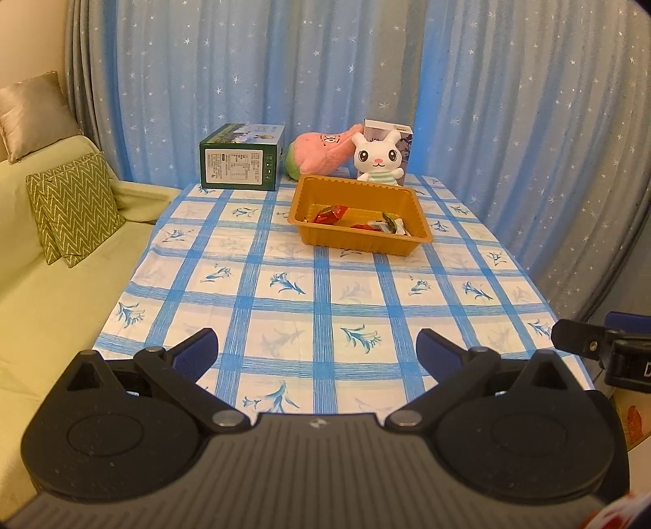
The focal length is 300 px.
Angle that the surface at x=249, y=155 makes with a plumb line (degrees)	4
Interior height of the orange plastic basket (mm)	64
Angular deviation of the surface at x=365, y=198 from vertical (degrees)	8
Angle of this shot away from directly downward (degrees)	52
